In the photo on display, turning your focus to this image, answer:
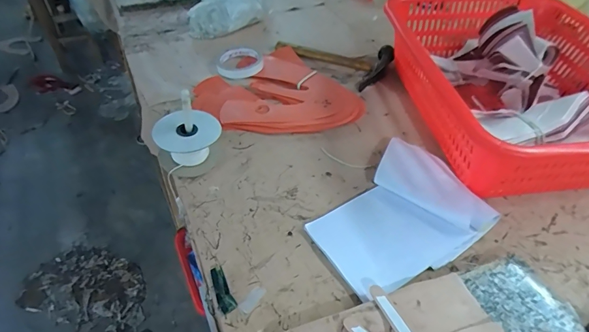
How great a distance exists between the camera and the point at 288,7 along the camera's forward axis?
2.950ft

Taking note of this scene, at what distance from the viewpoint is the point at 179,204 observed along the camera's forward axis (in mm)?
552

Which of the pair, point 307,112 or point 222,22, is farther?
point 222,22

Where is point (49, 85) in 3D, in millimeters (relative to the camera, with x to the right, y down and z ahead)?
(-1081, -357, 1682)

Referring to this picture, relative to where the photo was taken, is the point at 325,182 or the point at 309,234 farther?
the point at 325,182

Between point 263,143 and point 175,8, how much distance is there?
49.0 cm

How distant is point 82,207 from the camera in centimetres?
131.9

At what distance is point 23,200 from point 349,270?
136.3 centimetres

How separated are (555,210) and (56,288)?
1267 mm

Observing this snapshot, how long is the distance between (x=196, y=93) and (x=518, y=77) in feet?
1.766

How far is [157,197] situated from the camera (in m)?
1.379

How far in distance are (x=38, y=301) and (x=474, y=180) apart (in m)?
1.205

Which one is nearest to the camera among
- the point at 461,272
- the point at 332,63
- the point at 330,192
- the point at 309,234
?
the point at 461,272

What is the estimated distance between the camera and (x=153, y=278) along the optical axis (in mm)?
1200

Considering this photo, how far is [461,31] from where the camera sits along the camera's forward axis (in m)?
0.717

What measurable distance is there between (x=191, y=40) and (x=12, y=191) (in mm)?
1036

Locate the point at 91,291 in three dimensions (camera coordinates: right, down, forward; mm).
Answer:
(-610, 376, 1144)

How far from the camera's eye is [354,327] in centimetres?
37.4

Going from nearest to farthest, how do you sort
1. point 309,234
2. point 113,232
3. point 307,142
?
point 309,234, point 307,142, point 113,232

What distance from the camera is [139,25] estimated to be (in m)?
0.800

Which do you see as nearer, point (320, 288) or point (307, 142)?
point (320, 288)

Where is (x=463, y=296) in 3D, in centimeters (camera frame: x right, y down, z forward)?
(17.9, 13.8, 40.2)

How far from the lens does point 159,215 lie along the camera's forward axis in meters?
1.339
